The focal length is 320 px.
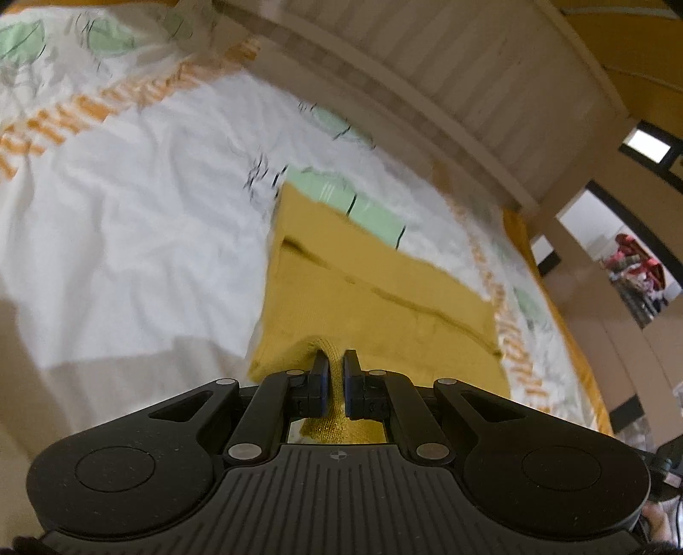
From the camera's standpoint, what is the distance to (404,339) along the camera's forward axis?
366mm

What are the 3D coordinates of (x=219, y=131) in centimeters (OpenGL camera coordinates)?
(-19.4, 25.3, -45.2)

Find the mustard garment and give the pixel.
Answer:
(363, 299)

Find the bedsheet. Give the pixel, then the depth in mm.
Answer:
(128, 214), 246 mm

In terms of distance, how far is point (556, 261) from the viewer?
43.98 inches

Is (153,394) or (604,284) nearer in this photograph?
(153,394)

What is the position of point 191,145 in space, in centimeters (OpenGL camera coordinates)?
(-20.1, 19.3, -37.5)

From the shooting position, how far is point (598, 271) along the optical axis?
0.906m

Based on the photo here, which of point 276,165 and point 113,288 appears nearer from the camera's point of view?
point 113,288

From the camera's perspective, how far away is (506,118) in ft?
3.619

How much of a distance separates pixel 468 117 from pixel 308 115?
29.53 inches

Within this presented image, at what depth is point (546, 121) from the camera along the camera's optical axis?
1073 mm

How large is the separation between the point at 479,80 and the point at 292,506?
1.443 metres

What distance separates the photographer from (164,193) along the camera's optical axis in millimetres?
286

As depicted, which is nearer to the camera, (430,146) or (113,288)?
(113,288)

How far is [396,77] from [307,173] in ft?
2.732

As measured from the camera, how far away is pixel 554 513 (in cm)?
3.6

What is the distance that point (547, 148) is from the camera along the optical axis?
1153mm

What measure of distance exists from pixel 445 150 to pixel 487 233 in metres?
0.467
